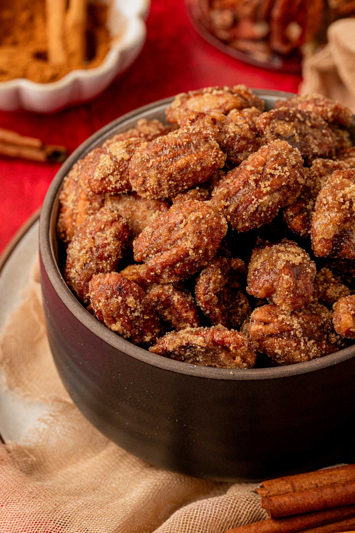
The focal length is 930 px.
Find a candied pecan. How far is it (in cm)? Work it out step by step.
Location: (207, 347)
Endpoints: (149, 348), (255, 353)
Size in the image = √((255 − 149)² + (353 − 348)²) = 106 px
Physical size ≈ 3.3 cm
Distance from the camera = focal length × physical size ÷ size in the image = 930 × 3.3 ÷ 106 = 29.0 cm
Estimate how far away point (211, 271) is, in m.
0.294
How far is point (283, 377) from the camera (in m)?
0.285
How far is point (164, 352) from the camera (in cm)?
29.0
